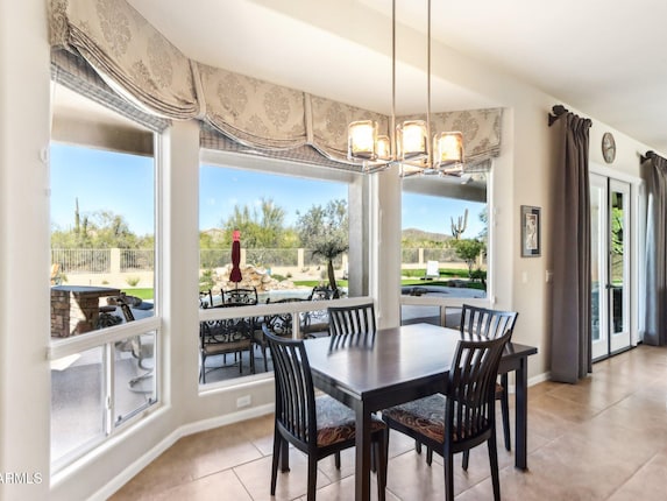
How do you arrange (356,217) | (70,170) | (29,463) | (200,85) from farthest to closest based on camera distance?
(356,217) → (200,85) → (70,170) → (29,463)

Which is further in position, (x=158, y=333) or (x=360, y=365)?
(x=158, y=333)

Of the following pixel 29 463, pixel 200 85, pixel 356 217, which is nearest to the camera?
pixel 29 463

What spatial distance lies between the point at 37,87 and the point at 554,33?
3.47 metres

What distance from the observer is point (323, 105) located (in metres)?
3.35

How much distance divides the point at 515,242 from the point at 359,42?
249 centimetres

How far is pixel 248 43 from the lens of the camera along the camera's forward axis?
98.4 inches

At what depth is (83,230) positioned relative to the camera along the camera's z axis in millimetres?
2167

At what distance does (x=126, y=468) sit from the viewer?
2.24 m

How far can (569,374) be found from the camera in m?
3.87

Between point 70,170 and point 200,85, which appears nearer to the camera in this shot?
point 70,170

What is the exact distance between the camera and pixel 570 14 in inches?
104

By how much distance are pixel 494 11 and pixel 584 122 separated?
2.28m

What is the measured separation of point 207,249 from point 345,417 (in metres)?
1.77

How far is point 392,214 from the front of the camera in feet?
12.7

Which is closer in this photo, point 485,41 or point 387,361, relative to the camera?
point 387,361

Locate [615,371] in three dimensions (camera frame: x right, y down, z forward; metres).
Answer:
(3.36, 1.44, 4.36)

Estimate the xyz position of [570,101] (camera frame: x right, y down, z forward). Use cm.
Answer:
(273, -171, 420)

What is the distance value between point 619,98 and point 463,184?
1.99m

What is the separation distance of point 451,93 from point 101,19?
2701 millimetres

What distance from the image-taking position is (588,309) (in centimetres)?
411

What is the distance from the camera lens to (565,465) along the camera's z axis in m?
2.40

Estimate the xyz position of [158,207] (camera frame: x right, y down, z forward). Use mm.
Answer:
(-1300, -315, 2689)
